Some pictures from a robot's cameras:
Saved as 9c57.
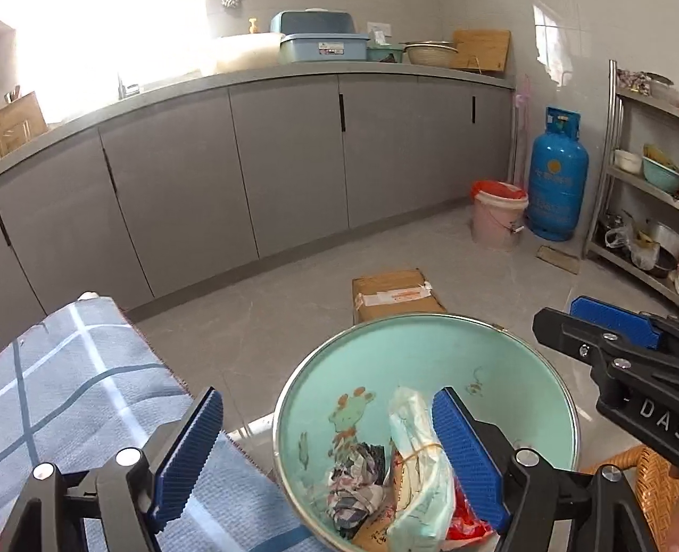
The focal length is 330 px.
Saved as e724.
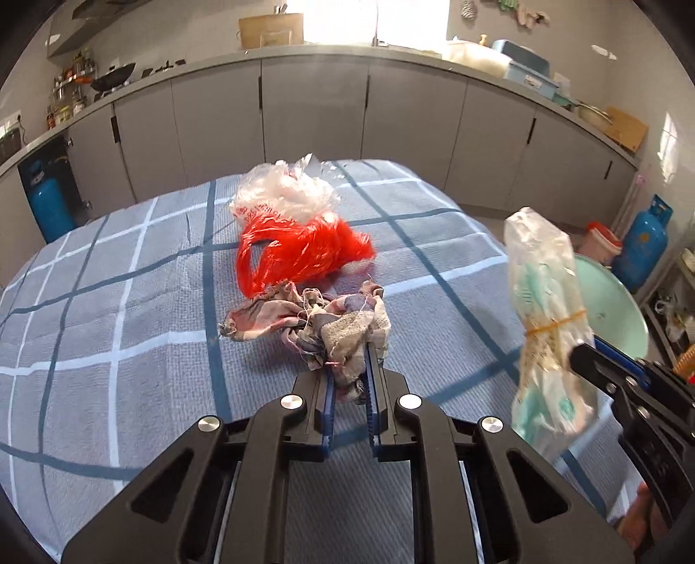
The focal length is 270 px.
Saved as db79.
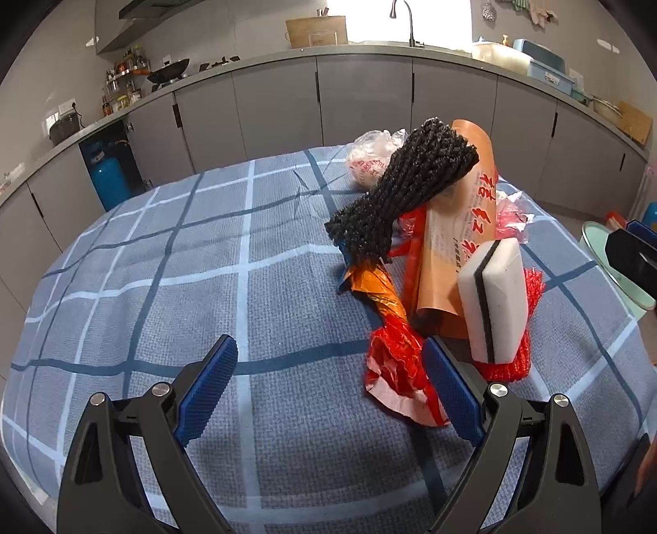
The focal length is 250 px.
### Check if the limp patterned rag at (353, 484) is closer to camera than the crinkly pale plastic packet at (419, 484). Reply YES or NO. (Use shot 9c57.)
NO

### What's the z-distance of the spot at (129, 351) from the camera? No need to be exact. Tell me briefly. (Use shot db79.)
Depth: 16 cm.

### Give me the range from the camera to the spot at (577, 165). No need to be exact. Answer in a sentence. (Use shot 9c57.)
That's 117 cm.

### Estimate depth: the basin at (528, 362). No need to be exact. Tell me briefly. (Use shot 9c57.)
Somewhere near 23 cm.

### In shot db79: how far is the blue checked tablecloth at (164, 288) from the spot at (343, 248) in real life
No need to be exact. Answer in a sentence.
That's roughly 18 cm.

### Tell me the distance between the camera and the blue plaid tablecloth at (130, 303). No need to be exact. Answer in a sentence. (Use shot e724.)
The depth is 20 cm.

